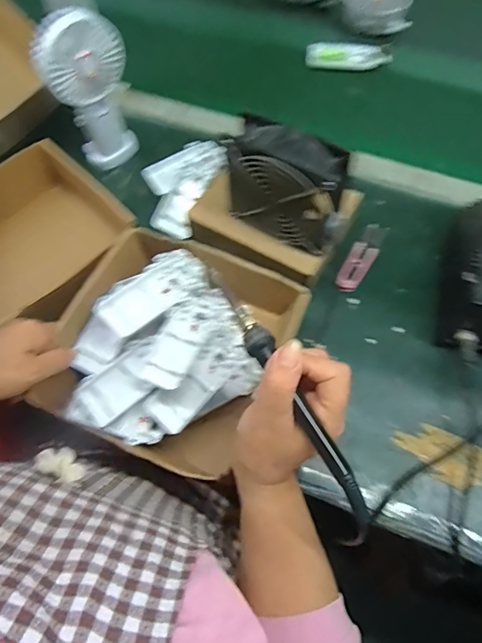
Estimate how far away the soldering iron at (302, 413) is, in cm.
32.1
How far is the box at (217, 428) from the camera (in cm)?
46.6
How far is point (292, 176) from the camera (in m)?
0.44
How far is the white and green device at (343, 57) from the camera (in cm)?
70.1
